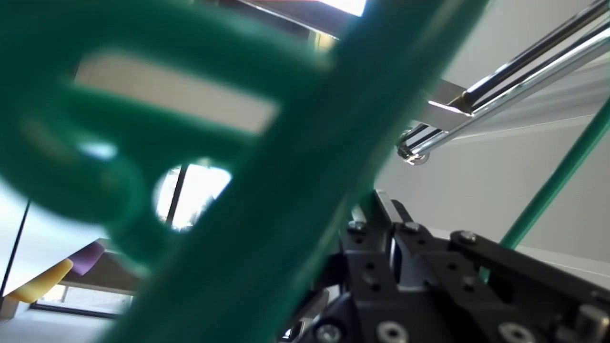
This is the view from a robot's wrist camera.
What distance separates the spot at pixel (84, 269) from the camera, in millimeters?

2226 millimeters

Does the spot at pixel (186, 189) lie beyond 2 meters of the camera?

yes

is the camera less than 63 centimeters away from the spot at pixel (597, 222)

no

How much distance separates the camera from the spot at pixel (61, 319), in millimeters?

2972 millimeters

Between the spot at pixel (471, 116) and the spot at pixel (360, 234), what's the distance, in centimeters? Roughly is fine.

16 centimeters

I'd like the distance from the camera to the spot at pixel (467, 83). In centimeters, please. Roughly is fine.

147 centimeters

